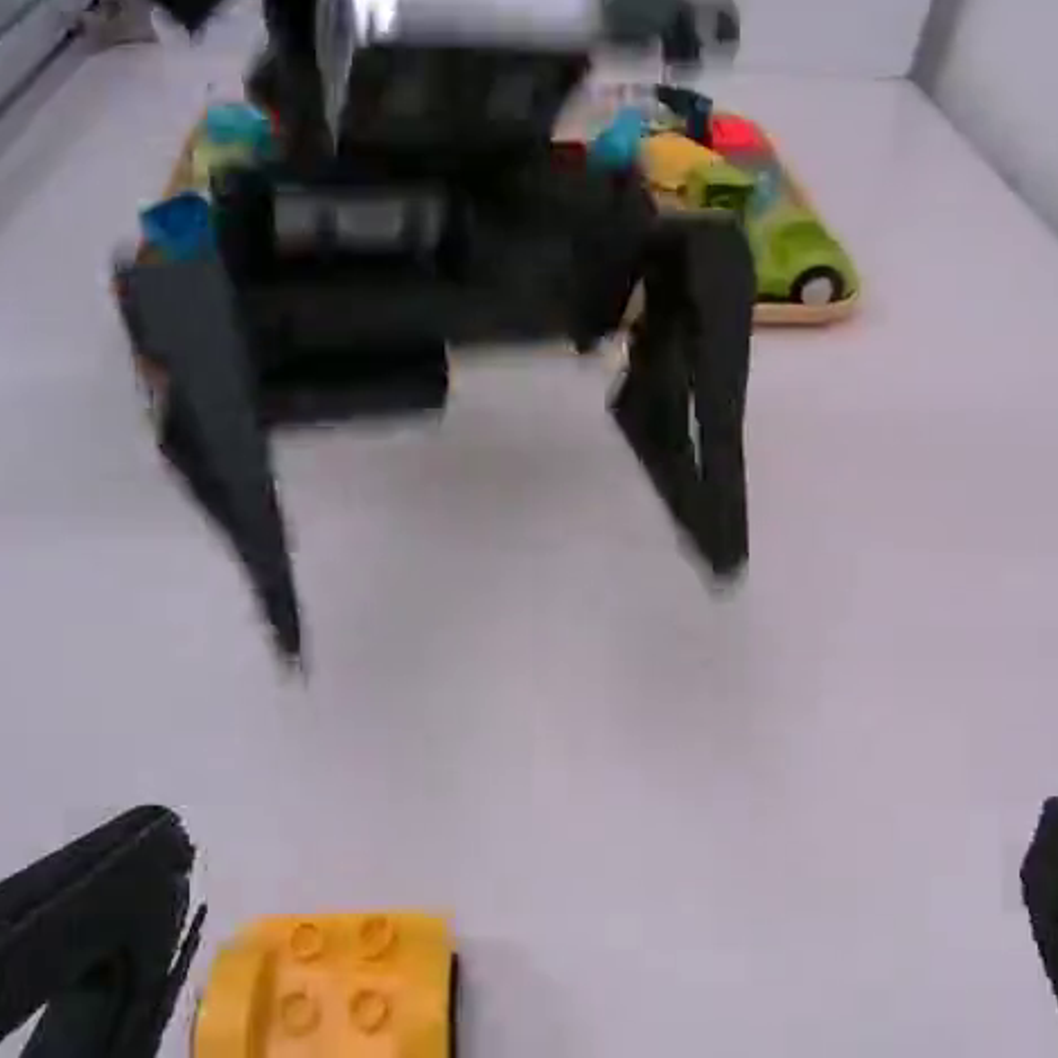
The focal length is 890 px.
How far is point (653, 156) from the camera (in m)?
0.554
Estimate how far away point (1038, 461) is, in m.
0.409
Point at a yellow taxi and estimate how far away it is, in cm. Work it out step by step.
Pixel: (339, 998)
Edges: (206, 984), (454, 984)
Span in pixels = 454 − 206 = 248 px
Real span ≈ 5.5 cm
Distance from the camera = focal length × real span ÷ span in pixels = 890 × 5.5 ÷ 248 = 19.7 cm
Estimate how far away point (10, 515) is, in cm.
33.3
